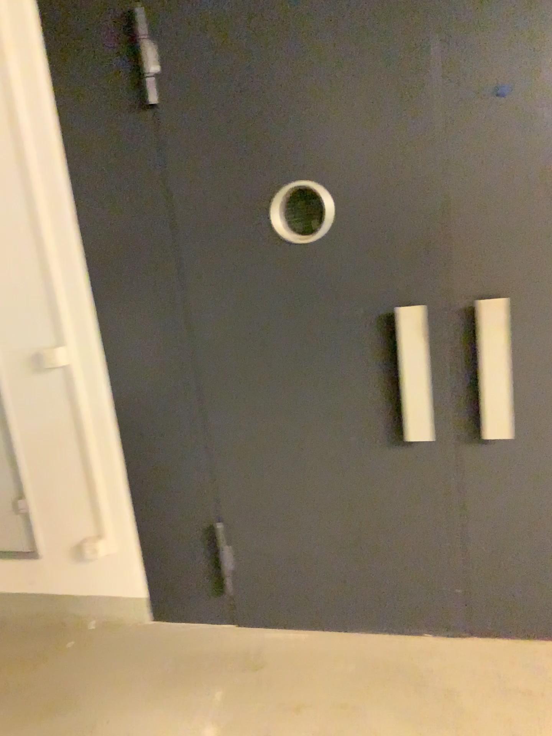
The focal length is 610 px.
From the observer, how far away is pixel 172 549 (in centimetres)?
240

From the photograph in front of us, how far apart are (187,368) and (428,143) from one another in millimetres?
1090

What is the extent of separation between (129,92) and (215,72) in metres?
0.30

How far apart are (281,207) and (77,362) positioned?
3.15 feet

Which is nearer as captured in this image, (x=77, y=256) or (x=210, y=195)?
(x=210, y=195)

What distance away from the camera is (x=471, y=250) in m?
1.87

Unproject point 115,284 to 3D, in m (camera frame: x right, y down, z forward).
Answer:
(-0.57, -0.27, 2.18)

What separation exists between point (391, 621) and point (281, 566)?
442 mm

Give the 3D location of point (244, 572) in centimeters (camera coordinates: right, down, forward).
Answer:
(-12, 81, 235)

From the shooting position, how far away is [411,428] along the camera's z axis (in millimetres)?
1994

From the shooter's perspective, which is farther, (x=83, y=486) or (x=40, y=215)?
(x=83, y=486)

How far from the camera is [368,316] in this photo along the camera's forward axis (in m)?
1.99

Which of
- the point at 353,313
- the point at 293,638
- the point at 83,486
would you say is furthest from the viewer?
the point at 83,486

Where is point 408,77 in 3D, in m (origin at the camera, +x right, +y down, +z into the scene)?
(0.39, -0.83, 1.79)

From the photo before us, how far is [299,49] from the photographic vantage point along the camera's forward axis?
1.84 m

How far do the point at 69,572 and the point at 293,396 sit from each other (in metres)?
1.27

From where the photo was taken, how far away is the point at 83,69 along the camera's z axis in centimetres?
202

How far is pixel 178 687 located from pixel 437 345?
146 centimetres

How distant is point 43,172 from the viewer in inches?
83.4

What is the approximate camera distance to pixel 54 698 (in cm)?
213

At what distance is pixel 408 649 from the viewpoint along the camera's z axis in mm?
2145

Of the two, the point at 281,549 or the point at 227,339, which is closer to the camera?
the point at 227,339

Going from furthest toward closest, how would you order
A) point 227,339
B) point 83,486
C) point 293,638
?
point 83,486
point 293,638
point 227,339
